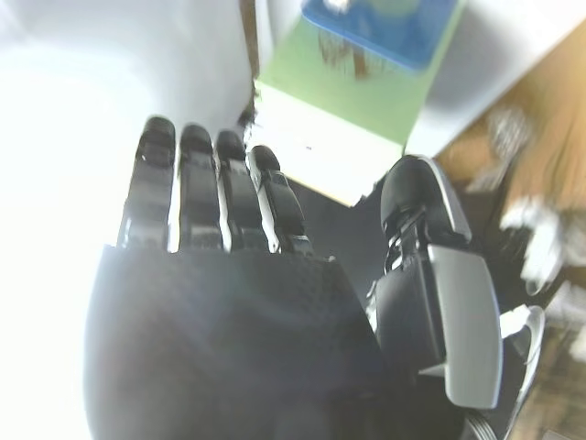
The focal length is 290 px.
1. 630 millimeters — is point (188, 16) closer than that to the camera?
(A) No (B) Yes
B
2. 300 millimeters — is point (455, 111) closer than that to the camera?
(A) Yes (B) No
B
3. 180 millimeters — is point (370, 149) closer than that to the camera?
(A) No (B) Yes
A
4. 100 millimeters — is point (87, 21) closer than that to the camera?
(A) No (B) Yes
A
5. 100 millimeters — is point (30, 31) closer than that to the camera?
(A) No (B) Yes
A
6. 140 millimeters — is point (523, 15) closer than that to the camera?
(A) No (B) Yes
A
